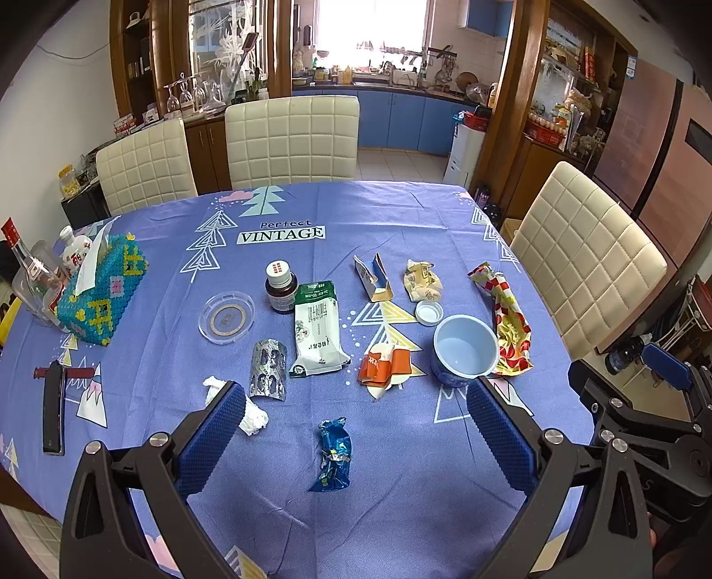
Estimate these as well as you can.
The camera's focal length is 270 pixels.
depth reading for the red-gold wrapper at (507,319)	36.6cm.
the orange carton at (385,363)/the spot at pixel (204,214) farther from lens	The spot at pixel (204,214).
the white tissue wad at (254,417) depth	25.8cm.
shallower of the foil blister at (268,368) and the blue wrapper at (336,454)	The blue wrapper.
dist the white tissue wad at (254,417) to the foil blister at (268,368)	6.3cm.
